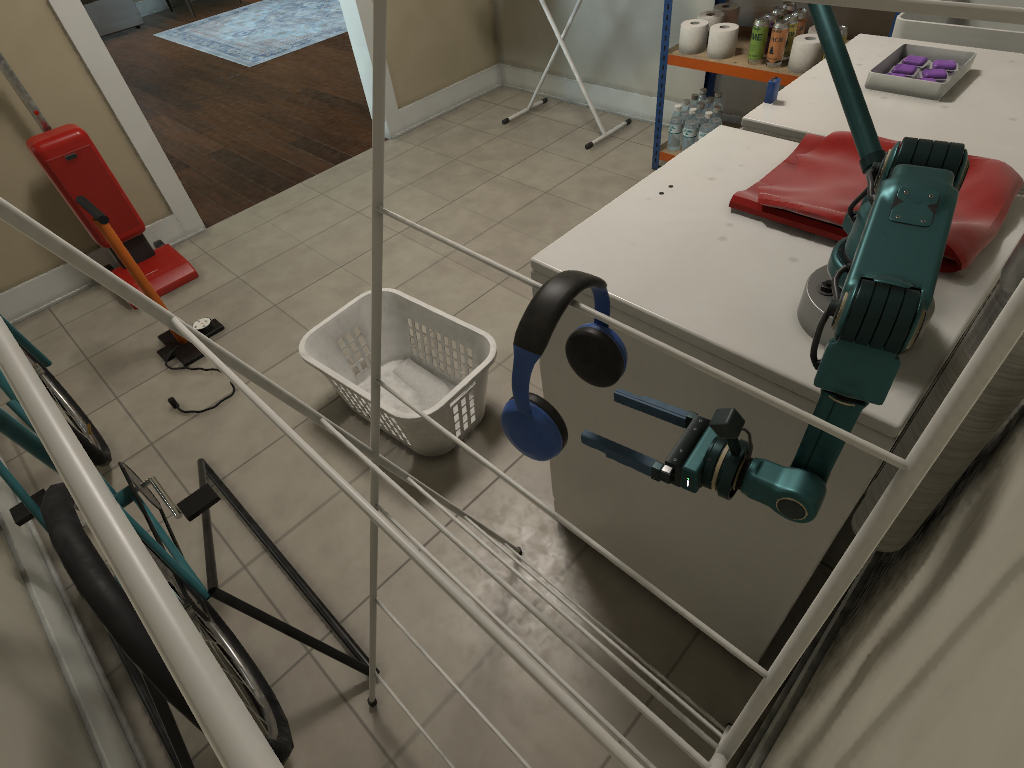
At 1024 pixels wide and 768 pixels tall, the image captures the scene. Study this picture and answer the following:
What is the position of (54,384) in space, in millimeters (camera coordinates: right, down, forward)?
(-1528, 2, 1919)

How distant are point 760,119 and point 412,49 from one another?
2685mm

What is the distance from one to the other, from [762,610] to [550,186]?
225.9cm

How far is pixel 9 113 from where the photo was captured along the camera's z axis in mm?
2185

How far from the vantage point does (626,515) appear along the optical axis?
4.063 ft

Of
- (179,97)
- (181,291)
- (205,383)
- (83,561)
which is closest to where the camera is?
(83,561)

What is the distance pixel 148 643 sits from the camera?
31.74 inches

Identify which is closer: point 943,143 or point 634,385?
point 943,143

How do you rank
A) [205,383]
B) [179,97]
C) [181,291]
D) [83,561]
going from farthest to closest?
1. [179,97]
2. [181,291]
3. [205,383]
4. [83,561]

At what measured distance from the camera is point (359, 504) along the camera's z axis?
1.317 ft

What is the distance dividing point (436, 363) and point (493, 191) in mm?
1214

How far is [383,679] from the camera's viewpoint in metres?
1.33

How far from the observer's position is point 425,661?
1344 millimetres

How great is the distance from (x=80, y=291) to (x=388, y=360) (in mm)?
1639

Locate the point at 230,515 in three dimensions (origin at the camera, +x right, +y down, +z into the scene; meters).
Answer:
(-0.825, 0.386, 1.684)

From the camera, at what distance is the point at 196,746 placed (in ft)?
4.17

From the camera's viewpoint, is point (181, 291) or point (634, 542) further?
point (181, 291)

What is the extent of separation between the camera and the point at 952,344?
2.374 feet

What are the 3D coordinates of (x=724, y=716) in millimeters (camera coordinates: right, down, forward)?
(446, 698, 1206)

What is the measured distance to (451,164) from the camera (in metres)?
3.10

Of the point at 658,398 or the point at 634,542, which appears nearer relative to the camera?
the point at 658,398

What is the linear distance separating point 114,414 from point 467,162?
80.75 inches

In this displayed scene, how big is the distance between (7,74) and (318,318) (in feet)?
4.44
